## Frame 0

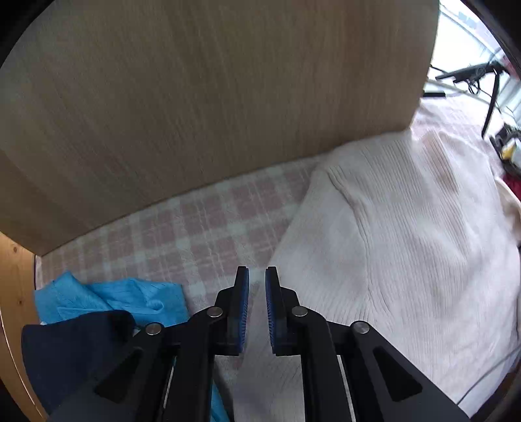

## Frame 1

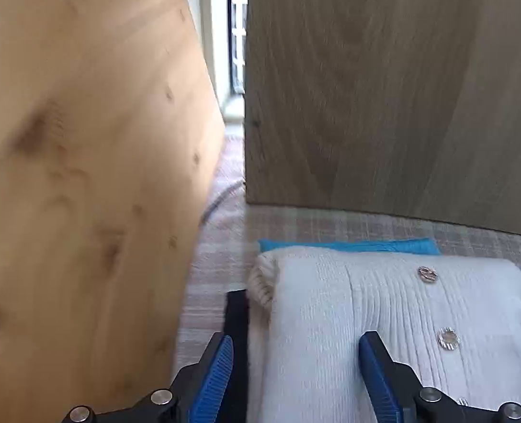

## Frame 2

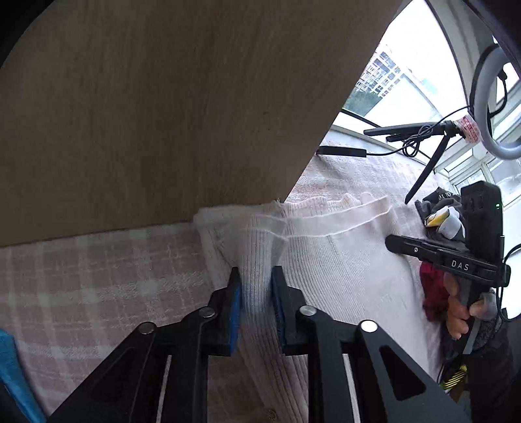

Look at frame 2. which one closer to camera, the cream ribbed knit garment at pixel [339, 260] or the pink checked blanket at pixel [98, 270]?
The pink checked blanket
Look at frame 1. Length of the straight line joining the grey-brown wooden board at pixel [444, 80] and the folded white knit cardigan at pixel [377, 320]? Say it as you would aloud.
Eight inches
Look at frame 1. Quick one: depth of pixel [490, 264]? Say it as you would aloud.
Six inches
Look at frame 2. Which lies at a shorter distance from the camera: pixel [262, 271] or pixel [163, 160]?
Pixel [163, 160]
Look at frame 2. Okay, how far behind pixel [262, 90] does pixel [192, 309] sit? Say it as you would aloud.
One inch
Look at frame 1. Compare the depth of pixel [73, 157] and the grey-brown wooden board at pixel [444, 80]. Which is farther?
The grey-brown wooden board at pixel [444, 80]
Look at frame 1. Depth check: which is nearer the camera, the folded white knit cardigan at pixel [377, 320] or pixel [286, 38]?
The folded white knit cardigan at pixel [377, 320]
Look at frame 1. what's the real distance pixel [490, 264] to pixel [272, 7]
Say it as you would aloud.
Nine inches
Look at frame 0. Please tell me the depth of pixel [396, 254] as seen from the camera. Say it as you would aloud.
Five inches
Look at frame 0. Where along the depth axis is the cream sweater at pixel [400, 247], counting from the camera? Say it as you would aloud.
Five inches
